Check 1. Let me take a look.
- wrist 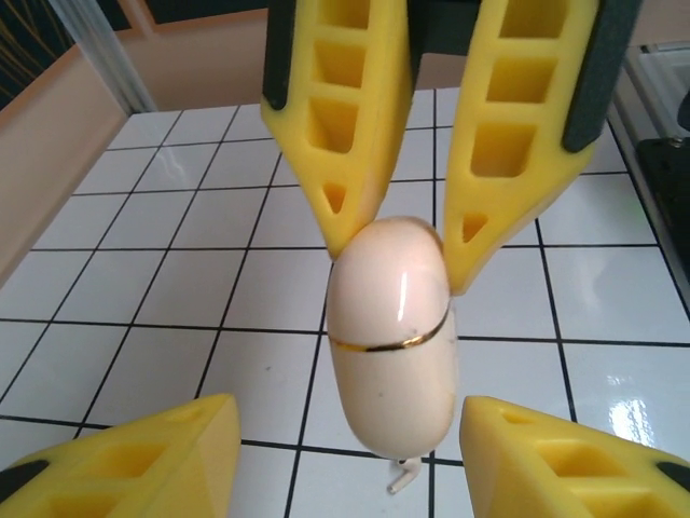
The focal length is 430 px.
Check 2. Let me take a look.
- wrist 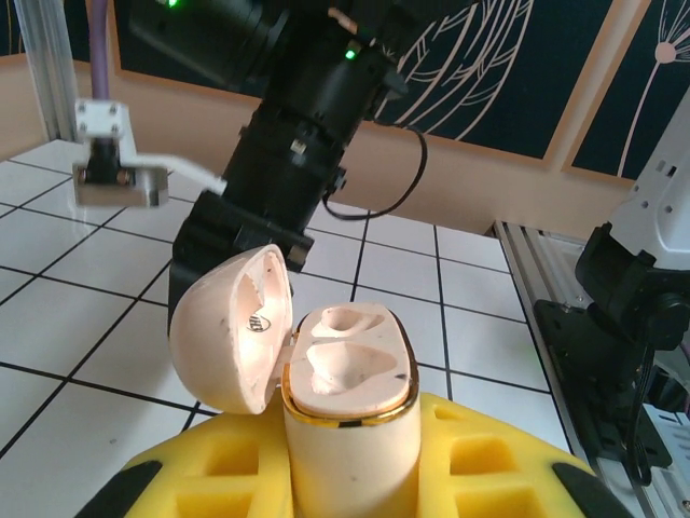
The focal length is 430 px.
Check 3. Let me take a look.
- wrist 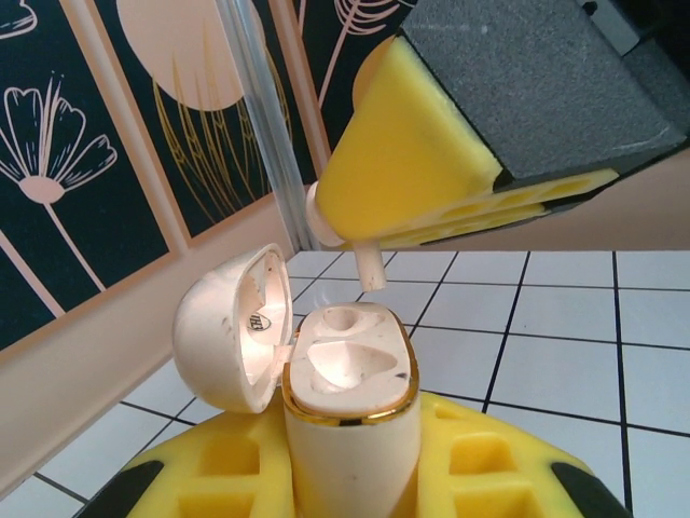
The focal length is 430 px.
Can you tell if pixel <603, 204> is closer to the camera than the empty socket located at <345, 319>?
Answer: no
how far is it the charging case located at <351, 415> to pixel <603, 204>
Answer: 25.2 inches
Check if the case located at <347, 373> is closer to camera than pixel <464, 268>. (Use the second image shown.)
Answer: yes
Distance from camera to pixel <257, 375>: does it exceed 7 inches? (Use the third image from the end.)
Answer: yes
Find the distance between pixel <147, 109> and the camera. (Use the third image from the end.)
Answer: 30.1 inches
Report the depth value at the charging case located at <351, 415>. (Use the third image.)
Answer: 2.3 inches
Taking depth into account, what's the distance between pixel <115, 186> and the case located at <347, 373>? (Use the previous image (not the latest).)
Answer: 7.5 inches
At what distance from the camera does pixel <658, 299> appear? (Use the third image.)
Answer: 17.1 inches
